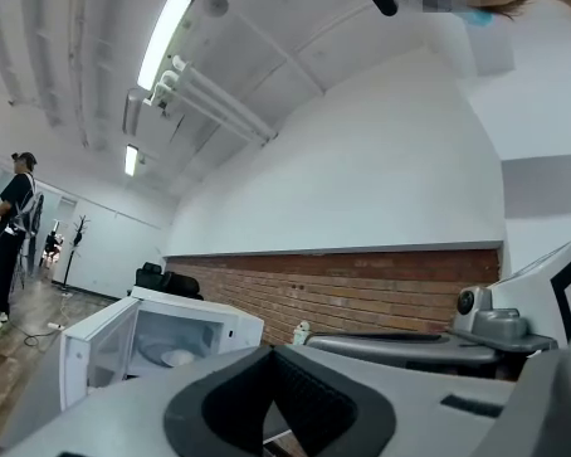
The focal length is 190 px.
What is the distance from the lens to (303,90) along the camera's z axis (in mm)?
1865

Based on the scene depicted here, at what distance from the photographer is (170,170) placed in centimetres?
376.7

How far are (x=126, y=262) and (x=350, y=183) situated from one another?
5.20 m

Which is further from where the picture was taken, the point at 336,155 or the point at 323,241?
the point at 336,155

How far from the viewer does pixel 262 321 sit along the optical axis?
2.110 feet

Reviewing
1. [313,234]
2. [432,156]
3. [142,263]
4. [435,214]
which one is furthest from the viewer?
[142,263]

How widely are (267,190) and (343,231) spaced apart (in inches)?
38.32

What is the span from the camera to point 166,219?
4690 millimetres

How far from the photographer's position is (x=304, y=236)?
1.26 metres

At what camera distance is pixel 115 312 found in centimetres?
23.6

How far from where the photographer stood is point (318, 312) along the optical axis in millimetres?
1103

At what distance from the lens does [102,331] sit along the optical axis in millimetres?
166

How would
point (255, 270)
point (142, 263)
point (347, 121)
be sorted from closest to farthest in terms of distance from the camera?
point (347, 121) → point (255, 270) → point (142, 263)

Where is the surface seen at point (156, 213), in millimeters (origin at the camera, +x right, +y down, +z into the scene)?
(-3473, -486, 4514)

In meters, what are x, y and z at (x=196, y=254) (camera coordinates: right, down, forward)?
(-1.286, 0.368, 2.558)

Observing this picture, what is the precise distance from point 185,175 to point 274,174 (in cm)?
294.1

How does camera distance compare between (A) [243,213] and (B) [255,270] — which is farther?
(A) [243,213]

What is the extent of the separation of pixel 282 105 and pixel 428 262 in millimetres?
2180

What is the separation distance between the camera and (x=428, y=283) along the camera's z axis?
777mm

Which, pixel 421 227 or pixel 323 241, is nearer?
pixel 421 227

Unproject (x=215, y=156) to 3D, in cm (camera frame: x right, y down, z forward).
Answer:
(-119.8, -128.3, 314.1)

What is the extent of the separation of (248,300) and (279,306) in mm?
399

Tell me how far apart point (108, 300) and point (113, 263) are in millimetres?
911
